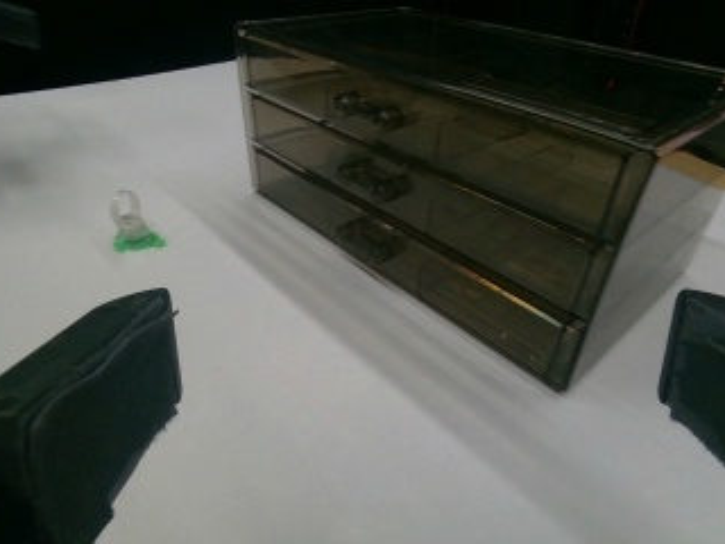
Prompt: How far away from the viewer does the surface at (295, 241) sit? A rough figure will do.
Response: About 29 centimeters.

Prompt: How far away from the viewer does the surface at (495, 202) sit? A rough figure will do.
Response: About 19 centimeters.

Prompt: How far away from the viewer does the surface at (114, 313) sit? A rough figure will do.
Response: About 8 centimeters.

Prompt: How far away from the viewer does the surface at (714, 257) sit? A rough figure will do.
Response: About 28 centimeters.

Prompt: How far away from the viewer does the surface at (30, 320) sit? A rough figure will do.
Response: About 23 centimeters.

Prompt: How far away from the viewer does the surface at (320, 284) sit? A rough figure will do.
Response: About 26 centimeters.

